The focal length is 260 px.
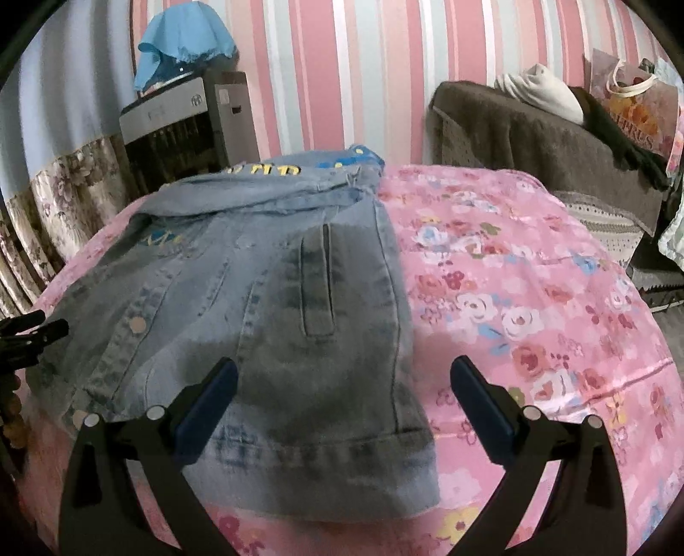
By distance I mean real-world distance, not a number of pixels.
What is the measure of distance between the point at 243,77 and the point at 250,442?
3.260 ft

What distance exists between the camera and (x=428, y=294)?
20.1 centimetres

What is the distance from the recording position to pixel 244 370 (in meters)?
0.140

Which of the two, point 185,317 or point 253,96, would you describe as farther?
point 253,96

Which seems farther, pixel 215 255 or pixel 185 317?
pixel 215 255

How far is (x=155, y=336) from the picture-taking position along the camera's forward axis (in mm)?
175

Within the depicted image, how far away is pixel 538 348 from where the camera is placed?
5.78 inches

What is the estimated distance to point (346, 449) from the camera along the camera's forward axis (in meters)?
0.105

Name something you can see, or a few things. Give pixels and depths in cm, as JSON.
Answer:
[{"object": "brown sofa", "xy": [534, 141], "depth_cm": 36.7}, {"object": "vertical welt pocket", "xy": [318, 280], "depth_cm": 18.0}]

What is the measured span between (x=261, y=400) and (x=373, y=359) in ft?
0.212

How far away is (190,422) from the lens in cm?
6.1

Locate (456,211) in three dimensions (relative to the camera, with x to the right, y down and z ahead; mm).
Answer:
(146, -89, 309)

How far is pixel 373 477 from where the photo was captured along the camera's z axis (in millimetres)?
92

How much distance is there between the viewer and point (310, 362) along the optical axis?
140mm

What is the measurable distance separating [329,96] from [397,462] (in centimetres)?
95.4

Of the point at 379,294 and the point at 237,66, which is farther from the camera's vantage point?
the point at 237,66

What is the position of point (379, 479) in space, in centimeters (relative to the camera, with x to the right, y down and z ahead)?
(1.6, 8.6, 9.1)

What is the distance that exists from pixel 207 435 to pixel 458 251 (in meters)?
0.249
